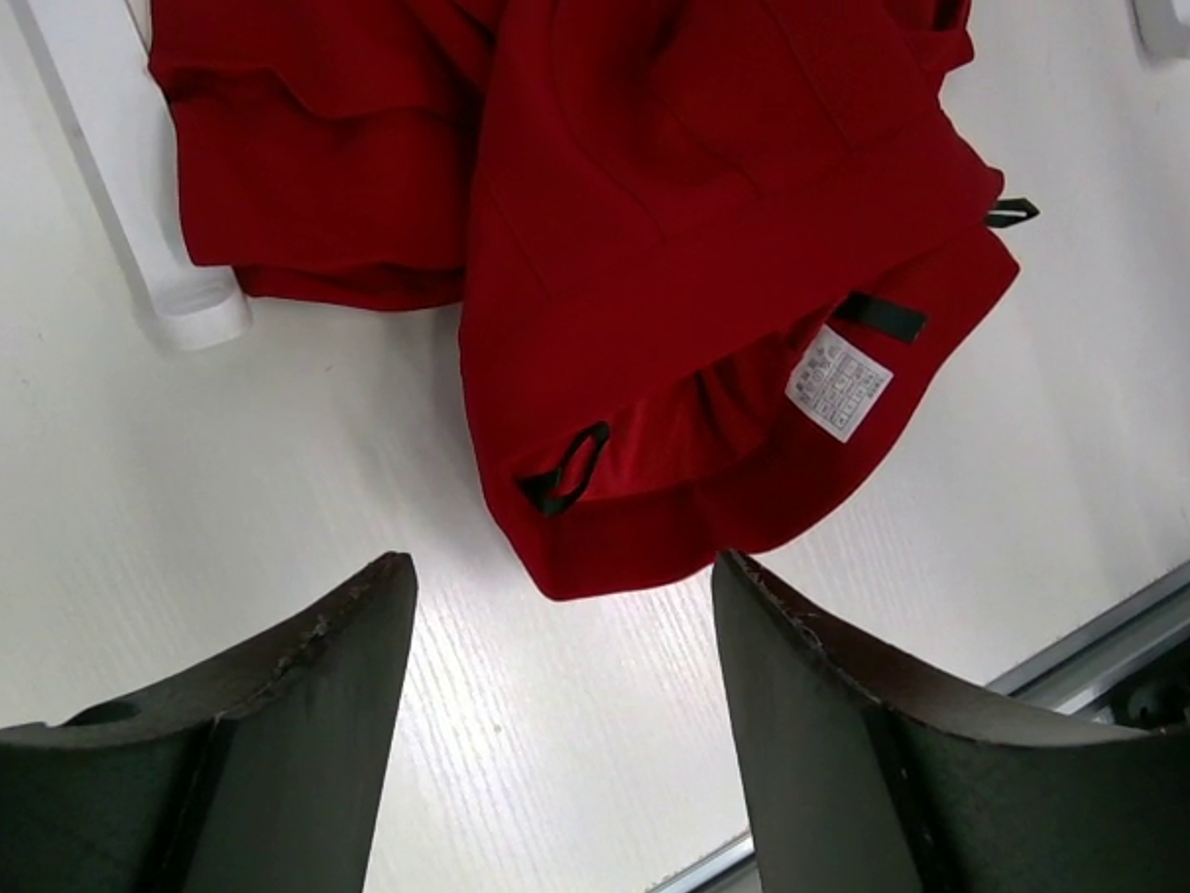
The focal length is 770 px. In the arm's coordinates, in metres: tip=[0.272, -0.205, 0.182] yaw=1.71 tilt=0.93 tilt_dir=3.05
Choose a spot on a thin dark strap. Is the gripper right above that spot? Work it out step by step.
Thin dark strap: at (539, 486)
Going straight down, the gripper lands at: (433, 523)
Offset right in the image: about 0.034 m
Offset up in the image: about 0.014 m
Image right, in the arm's axes = (cos(yaw), sin(yaw)) = (cos(1.71), sin(1.71)) = (-0.139, 0.990)
Image up, in the arm's axes = (-sin(yaw), cos(yaw)) = (-0.990, -0.139)
Move = offset right * image right + offset up * image up = 0.034 * (-0.139, 0.990) + 0.014 * (-0.990, -0.139) = (-0.019, 0.032) m
New position = tip + move = (0.272, -0.205) + (-0.019, 0.032) = (0.253, -0.173) m
Length of the move = sqrt((-0.019)^2 + 0.032^2) = 0.037 m
Lined up (within 0.02 m)? 0.037 >= 0.02, so no
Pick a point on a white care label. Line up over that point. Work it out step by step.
White care label: at (836, 382)
Going straight down, the gripper lands at: (433, 523)
Offset right in the image: about 0.126 m
Offset up in the image: about 0.050 m
Image right, in the arm's axes = (cos(yaw), sin(yaw)) = (cos(1.71), sin(1.71)) = (-0.139, 0.990)
Image up, in the arm's axes = (-sin(yaw), cos(yaw)) = (-0.990, -0.139)
Move = offset right * image right + offset up * image up = 0.126 * (-0.139, 0.990) + 0.050 * (-0.990, -0.139) = (-0.067, 0.118) m
New position = tip + move = (0.272, -0.205) + (-0.067, 0.118) = (0.205, -0.087) m
Length of the move = sqrt((-0.067)^2 + 0.118^2) = 0.136 m
Already lined up (within 0.02 m)? 0.136 >= 0.02, so no
